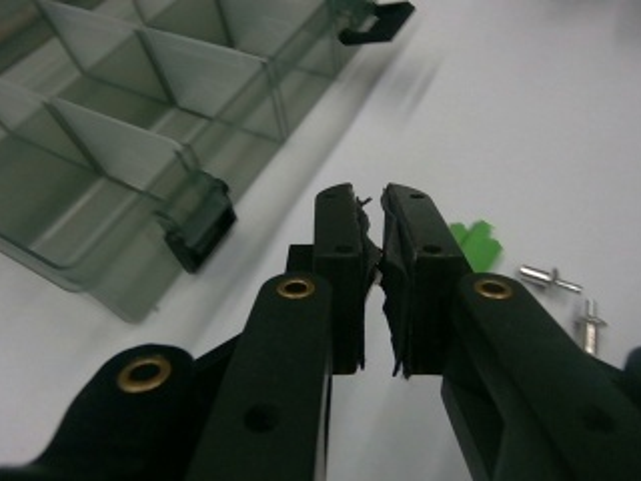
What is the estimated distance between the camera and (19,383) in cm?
14.5

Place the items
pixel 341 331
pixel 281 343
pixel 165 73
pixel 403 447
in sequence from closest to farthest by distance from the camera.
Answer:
1. pixel 281 343
2. pixel 341 331
3. pixel 403 447
4. pixel 165 73

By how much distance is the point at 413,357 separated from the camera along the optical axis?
8.7 centimetres

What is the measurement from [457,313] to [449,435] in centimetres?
6.4

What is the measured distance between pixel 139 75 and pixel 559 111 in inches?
7.25

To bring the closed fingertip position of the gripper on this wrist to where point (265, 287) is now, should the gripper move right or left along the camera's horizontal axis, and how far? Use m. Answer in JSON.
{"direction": "left", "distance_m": 0.019}

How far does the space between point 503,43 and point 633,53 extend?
6.2cm

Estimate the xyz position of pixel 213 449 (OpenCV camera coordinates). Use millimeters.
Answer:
(-11, 23, 47)

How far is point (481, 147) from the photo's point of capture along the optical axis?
18.0 cm

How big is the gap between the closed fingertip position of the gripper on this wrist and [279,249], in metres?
0.061

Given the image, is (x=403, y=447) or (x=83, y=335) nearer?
(x=403, y=447)

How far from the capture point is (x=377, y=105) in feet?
0.661

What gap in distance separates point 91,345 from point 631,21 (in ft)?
0.956

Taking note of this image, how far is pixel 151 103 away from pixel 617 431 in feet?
0.680

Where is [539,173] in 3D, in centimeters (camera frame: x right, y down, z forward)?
(8.8, -2.7, 16.9)

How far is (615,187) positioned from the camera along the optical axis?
162mm

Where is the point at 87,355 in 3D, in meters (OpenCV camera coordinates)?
(-0.078, 0.038, 0.148)

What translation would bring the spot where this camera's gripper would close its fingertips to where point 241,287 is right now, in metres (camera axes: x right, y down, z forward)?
(-0.038, 0.021, 0.049)

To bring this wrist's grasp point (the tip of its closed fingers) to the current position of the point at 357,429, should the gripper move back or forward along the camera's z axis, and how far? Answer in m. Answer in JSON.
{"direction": "forward", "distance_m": 0.018}

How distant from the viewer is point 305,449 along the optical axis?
0.154ft

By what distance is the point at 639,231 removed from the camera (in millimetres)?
150

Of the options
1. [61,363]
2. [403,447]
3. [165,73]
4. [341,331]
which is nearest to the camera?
[341,331]

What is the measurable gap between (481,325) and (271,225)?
0.114 metres

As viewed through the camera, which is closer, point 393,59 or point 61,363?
point 61,363

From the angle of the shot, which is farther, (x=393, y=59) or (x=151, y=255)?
(x=393, y=59)

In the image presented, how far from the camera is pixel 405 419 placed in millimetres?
125

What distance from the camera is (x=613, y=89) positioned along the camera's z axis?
0.191 metres
